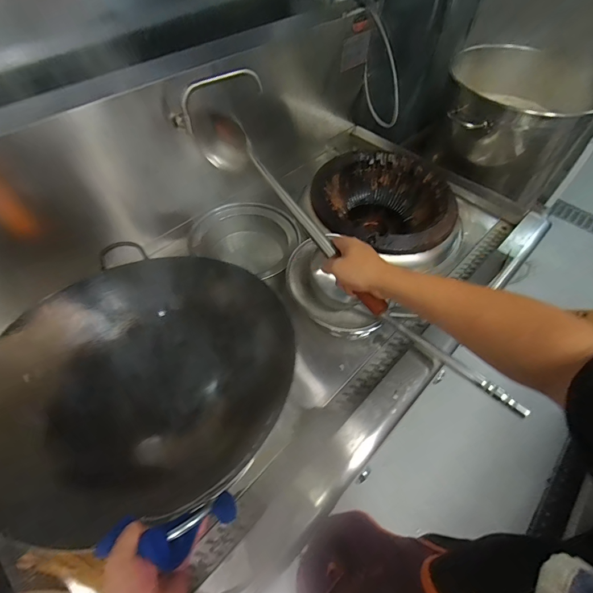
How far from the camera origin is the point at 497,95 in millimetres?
1349

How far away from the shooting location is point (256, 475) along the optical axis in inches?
26.61

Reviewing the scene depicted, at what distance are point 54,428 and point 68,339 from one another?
0.563 ft

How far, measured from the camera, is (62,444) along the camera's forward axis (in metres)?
0.58

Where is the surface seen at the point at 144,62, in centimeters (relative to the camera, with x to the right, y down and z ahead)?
(-49.0, -75.2, 117.1)

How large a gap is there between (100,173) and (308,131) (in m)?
0.85

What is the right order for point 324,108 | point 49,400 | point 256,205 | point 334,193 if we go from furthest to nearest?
1. point 324,108
2. point 334,193
3. point 256,205
4. point 49,400

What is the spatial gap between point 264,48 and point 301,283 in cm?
104.9

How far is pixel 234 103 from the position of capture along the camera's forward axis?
1.50m

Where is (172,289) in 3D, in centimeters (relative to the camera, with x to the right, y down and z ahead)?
(-27.0, -1.2, 76.2)

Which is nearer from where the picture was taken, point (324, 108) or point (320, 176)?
point (320, 176)

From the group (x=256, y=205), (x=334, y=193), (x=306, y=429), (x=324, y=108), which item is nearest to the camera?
(x=306, y=429)

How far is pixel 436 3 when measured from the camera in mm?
1639

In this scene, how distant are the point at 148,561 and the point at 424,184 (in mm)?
1149

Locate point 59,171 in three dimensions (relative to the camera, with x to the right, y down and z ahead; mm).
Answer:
(-727, -380, 1099)

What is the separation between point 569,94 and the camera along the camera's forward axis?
1.14m

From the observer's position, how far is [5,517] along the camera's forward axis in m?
0.46

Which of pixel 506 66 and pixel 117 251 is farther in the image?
pixel 506 66

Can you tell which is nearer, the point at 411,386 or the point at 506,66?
the point at 411,386

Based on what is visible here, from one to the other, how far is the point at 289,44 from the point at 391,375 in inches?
51.69

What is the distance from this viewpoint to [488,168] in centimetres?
134.4

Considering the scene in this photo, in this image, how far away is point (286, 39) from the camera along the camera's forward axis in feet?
4.46

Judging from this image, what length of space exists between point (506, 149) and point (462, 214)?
308 millimetres
